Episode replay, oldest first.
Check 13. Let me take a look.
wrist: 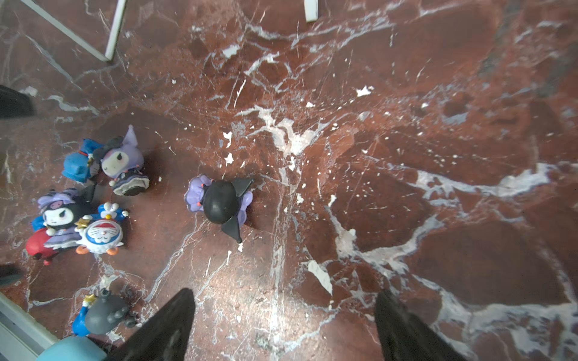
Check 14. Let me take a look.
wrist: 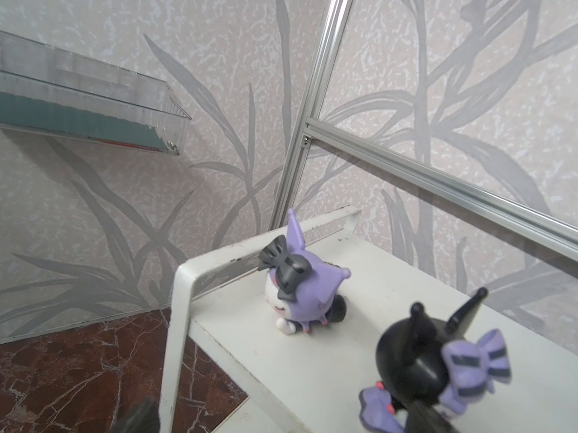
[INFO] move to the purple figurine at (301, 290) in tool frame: Right: 0.012 metres, up: 0.013 metres, forward: 0.045 metres
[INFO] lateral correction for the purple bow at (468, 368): Right
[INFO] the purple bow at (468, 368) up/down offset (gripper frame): Up: 0.017 metres
